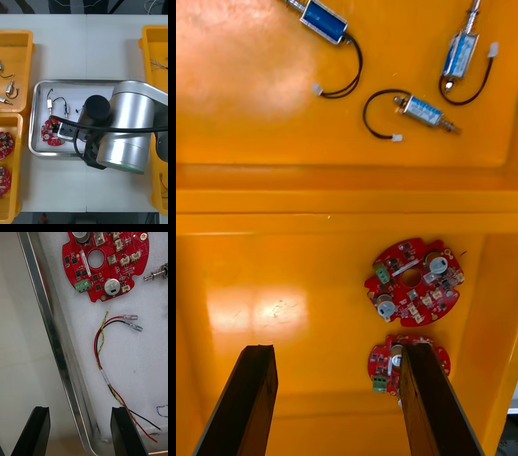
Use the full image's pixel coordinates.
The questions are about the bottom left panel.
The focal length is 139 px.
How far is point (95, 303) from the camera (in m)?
0.167
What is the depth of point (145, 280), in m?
0.157
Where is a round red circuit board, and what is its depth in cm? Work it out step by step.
Position in the image: (105, 263)
Endpoints: (64, 267), (145, 267)
Apparent size = 145 − 64 = 81 px
Real size ≈ 8.8 cm
Depth = focal length × real size / apparent size = 139 × 8.8 / 81 = 15.1 cm
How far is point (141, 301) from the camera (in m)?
0.164
